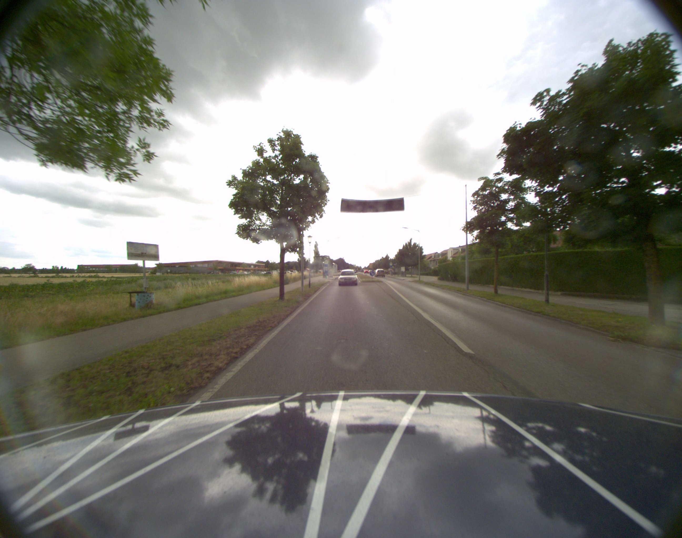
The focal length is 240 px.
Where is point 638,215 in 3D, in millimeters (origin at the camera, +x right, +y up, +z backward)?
(6560, 1247, -5312)

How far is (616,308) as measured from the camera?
8895 mm

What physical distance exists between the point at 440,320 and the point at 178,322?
864 cm

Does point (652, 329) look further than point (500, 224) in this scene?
No

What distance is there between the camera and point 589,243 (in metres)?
6.12

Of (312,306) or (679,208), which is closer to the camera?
(679,208)

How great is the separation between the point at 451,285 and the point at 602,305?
11398mm

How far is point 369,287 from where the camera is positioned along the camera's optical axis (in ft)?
65.1

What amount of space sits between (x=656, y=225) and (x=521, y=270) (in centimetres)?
1001

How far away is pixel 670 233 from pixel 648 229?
7.46 ft

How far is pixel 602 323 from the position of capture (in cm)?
652

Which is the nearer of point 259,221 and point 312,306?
point 312,306

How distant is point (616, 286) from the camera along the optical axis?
35.0 feet

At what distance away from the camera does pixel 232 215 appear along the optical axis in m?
9.71

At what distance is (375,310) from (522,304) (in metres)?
6.28

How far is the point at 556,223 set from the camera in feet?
22.0

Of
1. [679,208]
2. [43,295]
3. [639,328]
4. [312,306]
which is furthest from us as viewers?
[43,295]

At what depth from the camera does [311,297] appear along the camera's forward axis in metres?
13.8

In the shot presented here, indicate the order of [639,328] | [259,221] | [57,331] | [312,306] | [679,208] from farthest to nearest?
[259,221]
[312,306]
[57,331]
[639,328]
[679,208]

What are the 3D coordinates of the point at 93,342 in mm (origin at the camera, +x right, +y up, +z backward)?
(-6188, -1767, -5965)

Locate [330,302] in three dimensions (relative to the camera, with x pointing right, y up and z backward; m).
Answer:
(-0.58, -1.53, -11.88)

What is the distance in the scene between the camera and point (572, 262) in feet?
38.3

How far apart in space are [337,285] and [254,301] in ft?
36.9
